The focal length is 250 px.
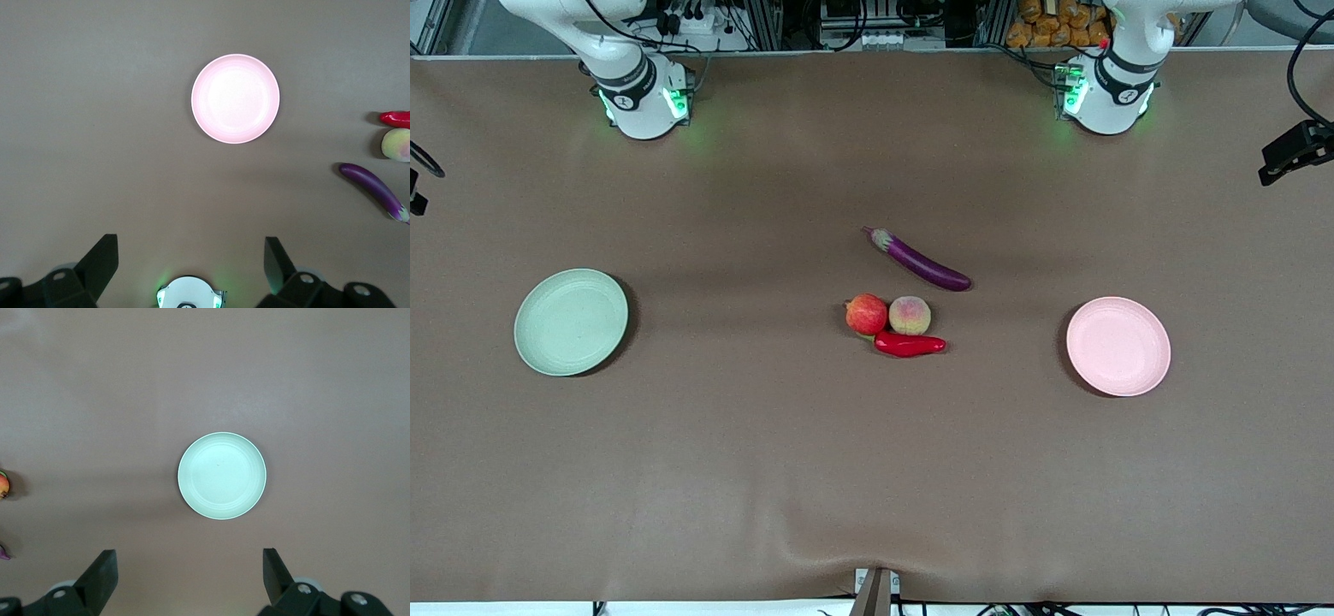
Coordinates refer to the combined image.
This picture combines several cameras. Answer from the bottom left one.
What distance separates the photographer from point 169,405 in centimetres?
62.8

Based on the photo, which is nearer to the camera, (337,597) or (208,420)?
(208,420)

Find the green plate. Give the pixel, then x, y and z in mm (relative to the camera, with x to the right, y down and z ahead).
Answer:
(222, 475), at (40, 33, 644)

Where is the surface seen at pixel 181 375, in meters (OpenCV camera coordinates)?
(-0.061, -0.219, 0.620)

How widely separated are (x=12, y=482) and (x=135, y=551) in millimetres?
372

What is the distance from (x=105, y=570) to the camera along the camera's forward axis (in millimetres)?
131

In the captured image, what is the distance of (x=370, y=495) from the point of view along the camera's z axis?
0.660 meters

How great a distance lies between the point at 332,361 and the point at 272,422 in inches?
8.44

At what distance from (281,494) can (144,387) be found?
0.449 m

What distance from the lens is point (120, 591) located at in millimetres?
685

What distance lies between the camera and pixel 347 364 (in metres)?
0.621

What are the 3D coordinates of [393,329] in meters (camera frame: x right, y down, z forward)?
(0.465, -0.331, 0.612)

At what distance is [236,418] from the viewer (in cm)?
63.4

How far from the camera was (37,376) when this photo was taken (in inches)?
24.26

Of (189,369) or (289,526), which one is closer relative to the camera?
(189,369)

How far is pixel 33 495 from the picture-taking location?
0.651 metres

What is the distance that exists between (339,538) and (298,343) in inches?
20.63

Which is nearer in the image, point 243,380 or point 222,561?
point 243,380
